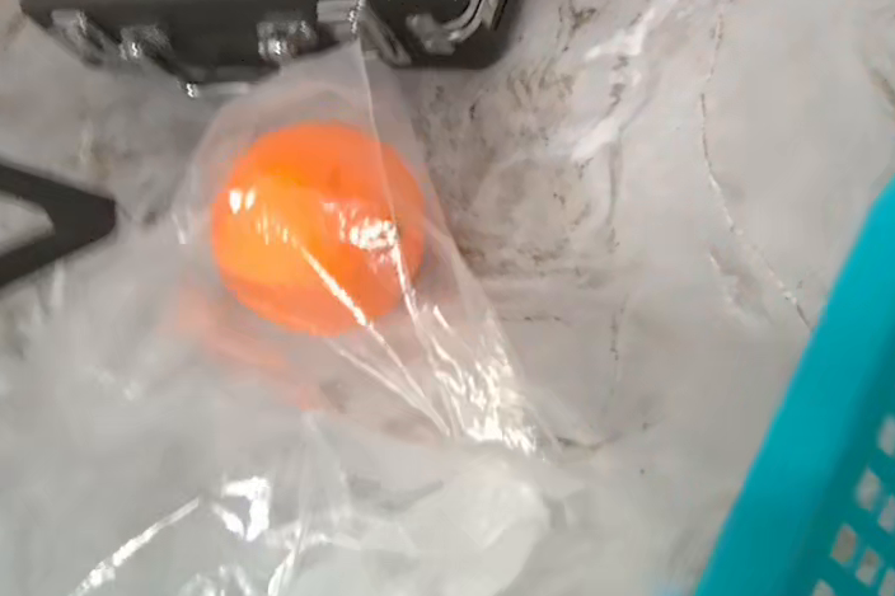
Operator: Is the orange at pixel (318, 211)'s width under 0.046 meters? Yes or no?
Robot: no
Operator: What distance separates the orange at pixel (318, 211) from the camera, in m?
Robot: The orange at pixel (318, 211) sits about 0.308 meters away.
